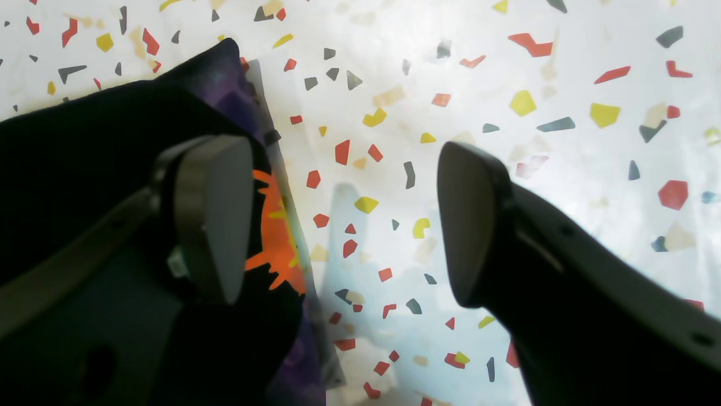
What's the depth to pixel (151, 279)? Use a full sentence. -> The distance from the camera to pixel (151, 279) is 0.077 m.
How far apart are pixel (619, 213) and pixel (603, 266) in real space, point to point? Use a full sentence. -> In the real scene, pixel (619, 213) and pixel (603, 266) are separated by 0.158 m, point to point.
Determine the distance from pixel (218, 262) to pixel (579, 274). Use a full sentence. -> The straight-line distance between pixel (218, 262) and pixel (579, 274) is 0.071 m.
Which has more distance from the camera: pixel (603, 266) or pixel (616, 214)? Use a full sentence. -> Of the two, pixel (616, 214) and pixel (603, 266), the farther is pixel (616, 214).
Is pixel (619, 213) or pixel (218, 262) the nearer one? Use a full sentence. -> Between pixel (619, 213) and pixel (218, 262), the one closer to the camera is pixel (218, 262).
Pixel (579, 274) or pixel (713, 41), farther from camera? Use a full sentence. -> Comparing how far pixel (579, 274) and pixel (713, 41) are from the camera, the farther is pixel (713, 41).
Q: distance between pixel (616, 214) and pixel (713, 41)? Use a full sentence. -> The actual distance between pixel (616, 214) and pixel (713, 41) is close to 0.086 m.
